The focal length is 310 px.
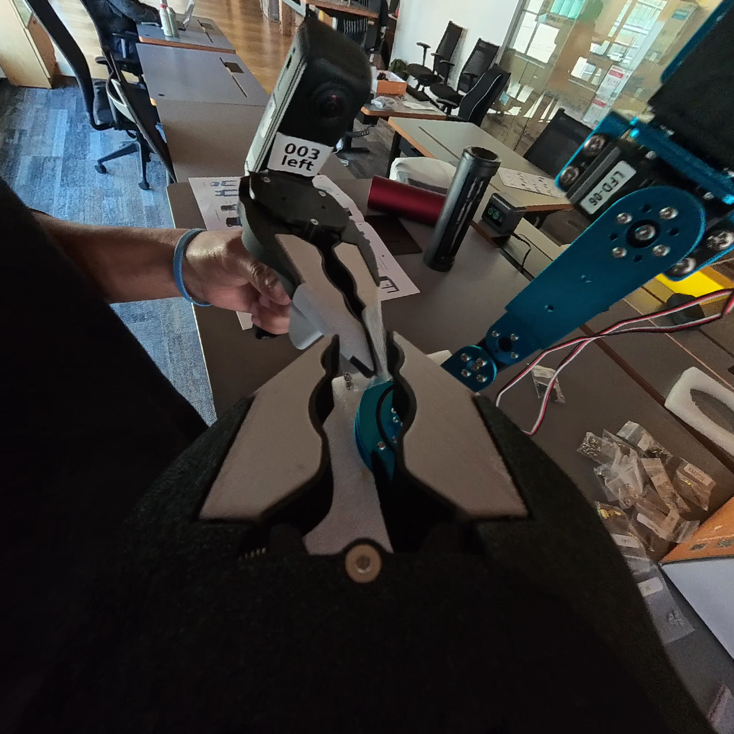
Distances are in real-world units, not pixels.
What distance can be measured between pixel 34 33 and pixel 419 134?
4182mm

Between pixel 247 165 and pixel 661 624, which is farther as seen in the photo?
pixel 661 624

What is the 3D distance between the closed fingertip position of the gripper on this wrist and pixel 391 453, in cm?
13.7

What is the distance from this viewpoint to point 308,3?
280.5 cm

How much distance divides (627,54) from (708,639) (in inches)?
198.55

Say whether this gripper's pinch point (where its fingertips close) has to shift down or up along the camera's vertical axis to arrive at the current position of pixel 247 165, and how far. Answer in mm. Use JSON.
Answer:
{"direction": "up", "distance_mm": 135}

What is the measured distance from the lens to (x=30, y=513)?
0.440 ft

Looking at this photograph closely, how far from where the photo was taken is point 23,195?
2108 mm

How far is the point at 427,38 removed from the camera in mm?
4964

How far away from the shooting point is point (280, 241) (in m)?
0.19

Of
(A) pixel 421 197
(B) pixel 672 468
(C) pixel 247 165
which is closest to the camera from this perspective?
(C) pixel 247 165

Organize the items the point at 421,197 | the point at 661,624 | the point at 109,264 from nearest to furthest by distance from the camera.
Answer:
the point at 109,264 → the point at 661,624 → the point at 421,197

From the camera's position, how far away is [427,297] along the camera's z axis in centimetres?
51.0

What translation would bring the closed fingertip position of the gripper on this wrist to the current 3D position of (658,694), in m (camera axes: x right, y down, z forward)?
(0.040, 0.059, -0.111)

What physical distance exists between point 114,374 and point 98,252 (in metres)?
0.12

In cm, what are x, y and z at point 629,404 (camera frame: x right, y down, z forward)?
(37.9, 5.4, 44.5)

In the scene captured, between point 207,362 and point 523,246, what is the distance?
671 millimetres

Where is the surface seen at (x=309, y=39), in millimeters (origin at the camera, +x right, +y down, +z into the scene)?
(-29, -163, 153)

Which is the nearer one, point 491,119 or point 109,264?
point 109,264

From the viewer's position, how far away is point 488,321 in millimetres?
500

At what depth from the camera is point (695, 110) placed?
0.288 ft

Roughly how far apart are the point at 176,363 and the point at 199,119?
1.24m

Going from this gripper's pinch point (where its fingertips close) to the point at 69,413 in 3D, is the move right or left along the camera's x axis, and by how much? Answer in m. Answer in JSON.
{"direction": "left", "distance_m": 0.160}

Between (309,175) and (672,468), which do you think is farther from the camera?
(672,468)

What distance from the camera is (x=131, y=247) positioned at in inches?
10.14

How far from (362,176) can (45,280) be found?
3.65 meters

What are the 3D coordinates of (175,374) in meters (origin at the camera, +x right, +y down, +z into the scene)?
(-0.950, 0.037, 1.527)
